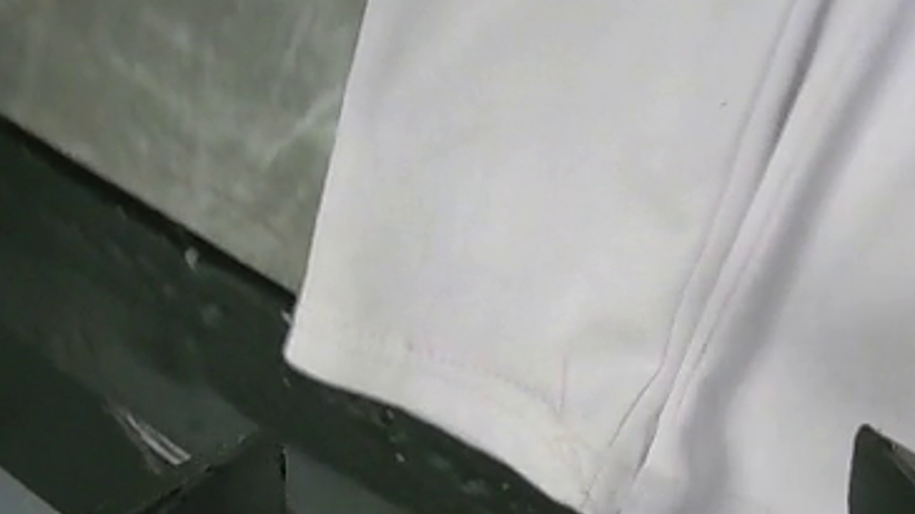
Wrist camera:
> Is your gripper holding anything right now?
No, the jaws look open with nothing gripped between them.
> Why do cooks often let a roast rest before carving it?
Resting helps the meat keep more of its juices when it is cut.
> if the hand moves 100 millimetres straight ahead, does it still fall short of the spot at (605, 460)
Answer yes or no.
No
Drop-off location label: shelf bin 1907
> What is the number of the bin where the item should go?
Bin 1907
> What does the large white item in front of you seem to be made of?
It seems to be made of fabric.
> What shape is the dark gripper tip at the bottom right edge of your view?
Roughly triangular
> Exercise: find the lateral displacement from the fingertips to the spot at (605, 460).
7 millimetres to the right
